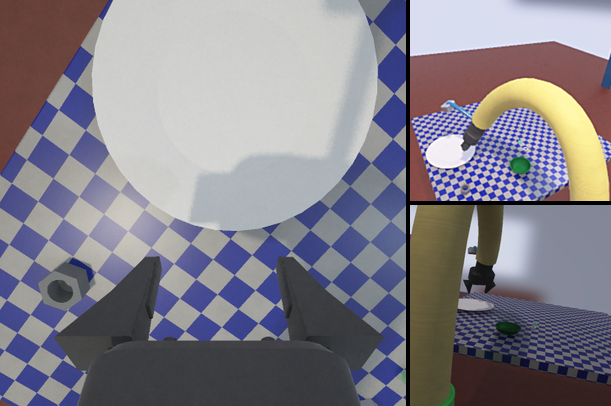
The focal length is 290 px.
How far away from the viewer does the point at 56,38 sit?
1.07 meters

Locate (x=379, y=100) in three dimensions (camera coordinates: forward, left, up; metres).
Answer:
(0.214, -0.135, 0.078)

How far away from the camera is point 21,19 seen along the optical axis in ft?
3.47

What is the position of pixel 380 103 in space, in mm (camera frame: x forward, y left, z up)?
(214, -136, 76)

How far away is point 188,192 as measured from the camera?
0.23 m

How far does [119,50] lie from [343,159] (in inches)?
7.02

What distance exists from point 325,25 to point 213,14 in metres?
0.08

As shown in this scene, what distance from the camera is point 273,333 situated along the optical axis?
0.872 feet

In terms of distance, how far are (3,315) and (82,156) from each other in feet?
0.54

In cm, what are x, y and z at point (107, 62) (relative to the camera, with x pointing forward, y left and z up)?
(20.4, 6.5, 9.7)

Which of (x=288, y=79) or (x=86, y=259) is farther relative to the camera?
(x=86, y=259)

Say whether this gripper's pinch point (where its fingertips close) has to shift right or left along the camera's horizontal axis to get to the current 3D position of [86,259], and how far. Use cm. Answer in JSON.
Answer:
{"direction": "left", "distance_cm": 10.9}

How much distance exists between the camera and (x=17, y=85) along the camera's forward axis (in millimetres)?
1111

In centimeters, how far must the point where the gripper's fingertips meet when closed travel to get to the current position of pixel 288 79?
14.5

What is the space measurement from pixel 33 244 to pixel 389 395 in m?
0.36

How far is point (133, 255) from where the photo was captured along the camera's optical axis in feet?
0.83

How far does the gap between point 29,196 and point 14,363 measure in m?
0.17

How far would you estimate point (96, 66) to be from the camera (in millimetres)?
204

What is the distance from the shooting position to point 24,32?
3.498ft

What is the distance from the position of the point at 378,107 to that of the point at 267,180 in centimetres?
10.1

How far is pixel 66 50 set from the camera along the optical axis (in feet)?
3.52
